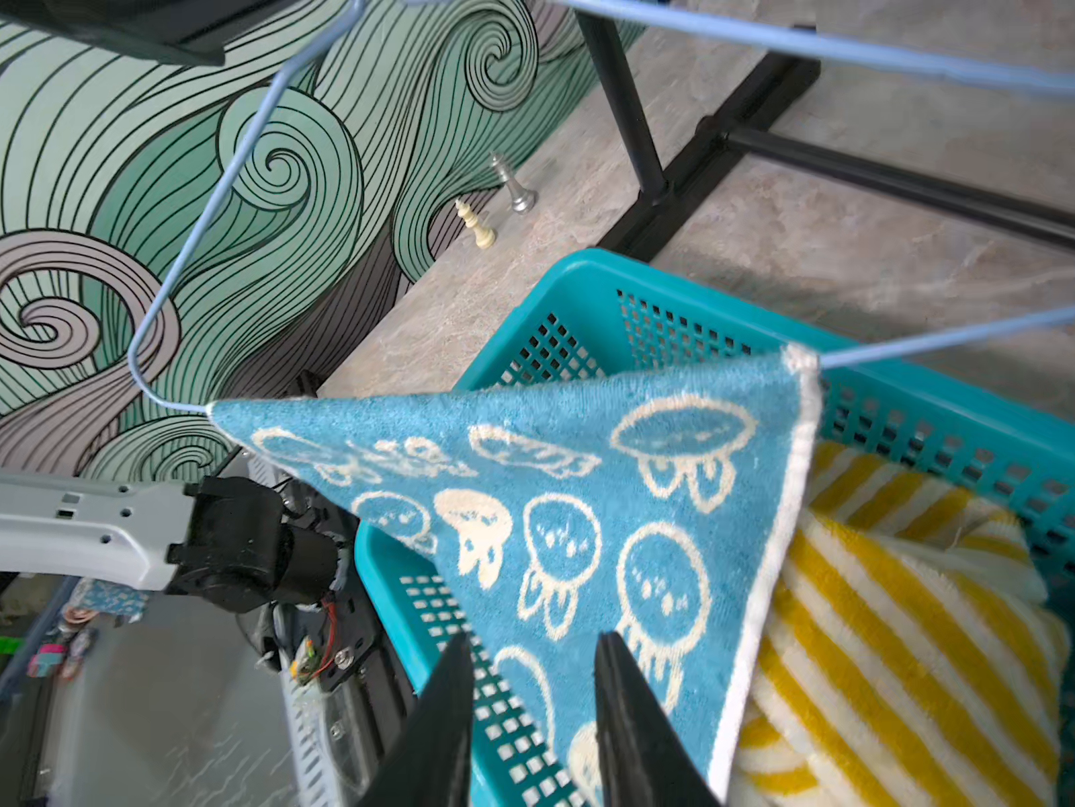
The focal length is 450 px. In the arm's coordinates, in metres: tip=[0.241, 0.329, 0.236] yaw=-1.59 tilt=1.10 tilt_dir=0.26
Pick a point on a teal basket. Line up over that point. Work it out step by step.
Teal basket: pixel (606, 317)
Spot straight below the gripper: (714, 693)
Gap right in the picture ≈ -0.021 m
Gap up in the picture ≈ 0.227 m
Picture right, in the arm's axes = (cos(yaw), sin(yaw)) = (cos(-1.59), sin(-1.59)) = (-0.019, -1.000)
Picture up, in the arm's axes = (-sin(yaw), cos(yaw)) = (1.000, -0.019)
Move = gap right × picture right + gap up × picture up = -0.021 × (-0.019, -1.000) + 0.227 × (1.000, -0.019) = (0.227, 0.017) m
Goal = tip + move = (0.241, 0.329) + (0.227, 0.017) = (0.468, 0.346) m
Distance to move = √(0.227² + 0.017²) = 0.228 m
Lined up to begin with (within 0.02 m)? 0.228 ≥ 0.02, so no
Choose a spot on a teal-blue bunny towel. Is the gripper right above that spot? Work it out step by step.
Teal-blue bunny towel: pixel (597, 506)
Spot straight below the gripper: (714, 693)
Gap right in the picture ≈ -0.016 m
Gap up in the picture ≈ 0.065 m
Picture right, in the arm's axes = (cos(yaw), sin(yaw)) = (cos(-1.59), sin(-1.59)) = (-0.019, -1.000)
Picture up, in the arm's axes = (-sin(yaw), cos(yaw)) = (1.000, -0.019)
Move = gap right × picture right + gap up × picture up = -0.016 × (-0.019, -1.000) + 0.065 × (1.000, -0.019) = (0.065, 0.015) m
Goal = tip + move = (0.241, 0.329) + (0.065, 0.015) = (0.306, 0.344) m
Distance to move = √(0.065² + 0.015²) = 0.067 m
Lined up (within 0.02 m)? 0.067 ≥ 0.02, so no
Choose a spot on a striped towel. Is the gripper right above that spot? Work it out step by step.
Striped towel: pixel (906, 679)
Spot straight below the gripper: (714, 693)
Gap right in the picture ≈ 0.078 m
Gap up in the picture ≈ -0.001 m
Picture right, in the arm's axes = (cos(yaw), sin(yaw)) = (cos(-1.59), sin(-1.59)) = (-0.019, -1.000)
Picture up, in the arm's axes = (-sin(yaw), cos(yaw)) = (1.000, -0.019)
Move = gap right × picture right + gap up × picture up = 0.078 × (-0.019, -1.000) + (-0.001) × (1.000, -0.019) = (-0.002, -0.078) m
Goal = tip + move = (0.241, 0.329) + (-0.002, -0.078) = (0.239, 0.251) m
Distance to move = √((-0.002)² + (-0.078)²) = 0.078 m
Lined up (within 0.02 m)? 0.078 ≥ 0.02, so no
